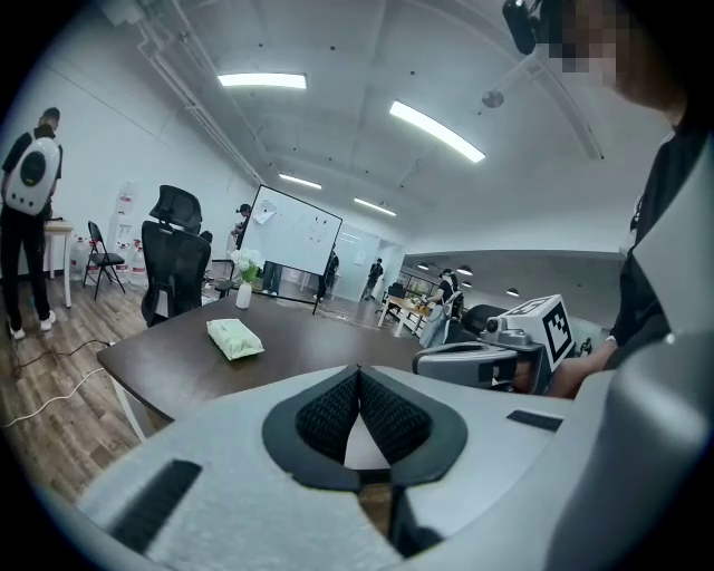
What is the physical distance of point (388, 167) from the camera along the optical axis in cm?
378.8

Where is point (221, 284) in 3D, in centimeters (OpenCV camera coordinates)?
(-99.8, 1.7, 105.9)

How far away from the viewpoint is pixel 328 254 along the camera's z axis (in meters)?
2.43

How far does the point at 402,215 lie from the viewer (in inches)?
214.06

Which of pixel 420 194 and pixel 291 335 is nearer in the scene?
pixel 291 335

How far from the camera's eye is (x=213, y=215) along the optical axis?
3.39 meters

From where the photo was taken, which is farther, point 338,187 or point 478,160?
point 338,187

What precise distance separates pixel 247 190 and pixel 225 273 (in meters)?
2.91

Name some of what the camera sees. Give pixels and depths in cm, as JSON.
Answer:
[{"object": "pack", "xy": [233, 339], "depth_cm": 39.4}]

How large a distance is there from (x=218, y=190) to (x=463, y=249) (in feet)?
19.94

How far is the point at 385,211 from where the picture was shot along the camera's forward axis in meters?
4.51

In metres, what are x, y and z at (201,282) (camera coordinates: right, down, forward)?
(-0.921, 0.000, 0.797)

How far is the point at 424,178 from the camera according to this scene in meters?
3.71

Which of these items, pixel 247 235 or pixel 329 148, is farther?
pixel 329 148

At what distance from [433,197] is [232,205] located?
5894 millimetres

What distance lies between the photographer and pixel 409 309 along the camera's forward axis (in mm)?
2657

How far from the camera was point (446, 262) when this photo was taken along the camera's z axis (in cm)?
517.7

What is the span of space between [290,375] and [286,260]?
1.94 metres
